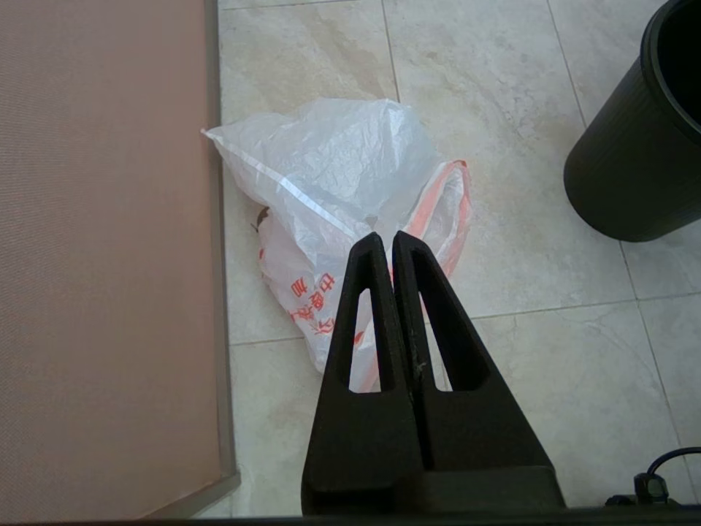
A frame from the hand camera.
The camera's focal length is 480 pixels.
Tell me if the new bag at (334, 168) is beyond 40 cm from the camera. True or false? True
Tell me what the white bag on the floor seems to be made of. It seems to be made of thin, translucent plastic.
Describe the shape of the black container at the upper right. It is roughly cylindrical with a round, open top.
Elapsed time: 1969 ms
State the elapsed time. The elapsed time is 1969 ms.
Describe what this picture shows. A black two-fingered gripper points toward a crumpled white bag with red markings on a tiled floor, with a black bin to the right and a brownish panel to the left.
